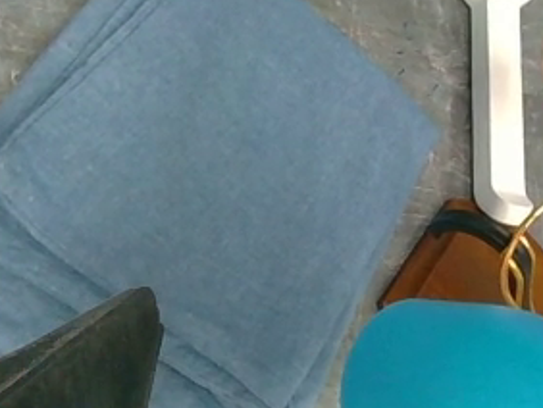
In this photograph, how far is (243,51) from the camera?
422 mm

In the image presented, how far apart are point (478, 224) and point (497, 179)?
99mm

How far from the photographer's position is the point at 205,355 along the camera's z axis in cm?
37.1

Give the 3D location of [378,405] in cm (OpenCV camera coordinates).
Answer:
(4.1, 7.6, 28.1)

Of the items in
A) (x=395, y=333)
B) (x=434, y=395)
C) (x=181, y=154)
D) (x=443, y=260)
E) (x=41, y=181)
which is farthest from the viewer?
(x=443, y=260)

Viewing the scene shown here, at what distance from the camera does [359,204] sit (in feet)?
1.40

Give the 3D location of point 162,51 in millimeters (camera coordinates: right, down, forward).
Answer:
(-55, -79, 399)

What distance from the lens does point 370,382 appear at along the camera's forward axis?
28.7 cm

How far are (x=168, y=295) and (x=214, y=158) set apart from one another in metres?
0.08

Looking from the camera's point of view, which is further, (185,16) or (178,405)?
(185,16)

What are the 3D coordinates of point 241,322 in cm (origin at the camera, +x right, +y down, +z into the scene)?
(-1.4, 5.9, 38.1)

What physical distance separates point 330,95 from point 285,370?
16.1 cm

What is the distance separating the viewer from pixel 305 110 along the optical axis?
1.413 ft

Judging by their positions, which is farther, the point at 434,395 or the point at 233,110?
the point at 233,110

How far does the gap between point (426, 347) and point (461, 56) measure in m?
0.29

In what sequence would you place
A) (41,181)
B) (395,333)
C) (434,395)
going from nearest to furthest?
(434,395), (395,333), (41,181)

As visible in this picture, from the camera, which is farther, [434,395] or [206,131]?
[206,131]

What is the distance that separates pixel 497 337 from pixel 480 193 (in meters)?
0.23

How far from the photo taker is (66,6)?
15.92 inches

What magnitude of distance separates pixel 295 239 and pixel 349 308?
50 millimetres

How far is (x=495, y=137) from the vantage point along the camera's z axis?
480 mm

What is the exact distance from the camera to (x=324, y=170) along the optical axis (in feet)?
1.40

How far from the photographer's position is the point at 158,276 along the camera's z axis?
37.5 centimetres
